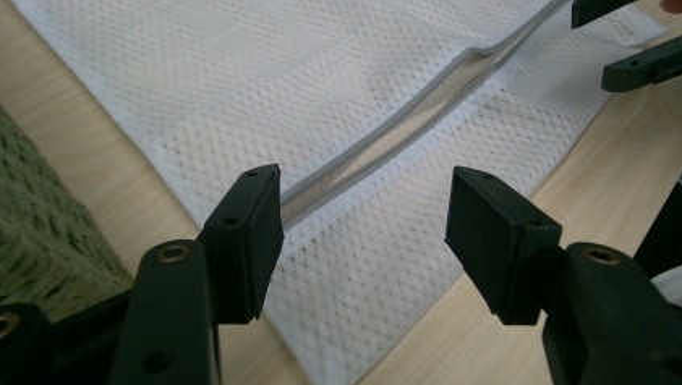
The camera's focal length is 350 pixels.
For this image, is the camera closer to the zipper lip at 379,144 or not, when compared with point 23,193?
No
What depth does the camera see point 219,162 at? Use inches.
Approximately 7.7 in.
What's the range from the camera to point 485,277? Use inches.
It's 3.5 in away.
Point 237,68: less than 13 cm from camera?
No
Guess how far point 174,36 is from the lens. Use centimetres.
It's about 23.6 cm away.
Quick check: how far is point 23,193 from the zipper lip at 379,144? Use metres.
About 0.167 m apart.
